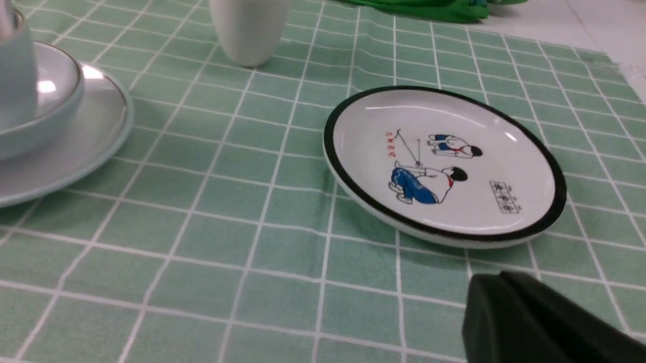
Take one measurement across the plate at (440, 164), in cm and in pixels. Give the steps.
Real size: about 19.2 cm
Edges: (325, 125), (562, 210)
Size in the image = sqrt((562 - 325)^2 + (210 - 125)^2) = 252 px
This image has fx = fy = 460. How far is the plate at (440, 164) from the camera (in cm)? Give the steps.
Depth = focal length * real size / size in the image = 460 * 19.2 / 252 = 35.0 cm
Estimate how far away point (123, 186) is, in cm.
32.5
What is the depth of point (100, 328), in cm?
24.7
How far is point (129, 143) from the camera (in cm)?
35.8
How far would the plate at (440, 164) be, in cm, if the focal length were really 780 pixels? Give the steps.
Depth = focal length * real size / size in the image = 780 * 19.2 / 252 = 59.4 cm
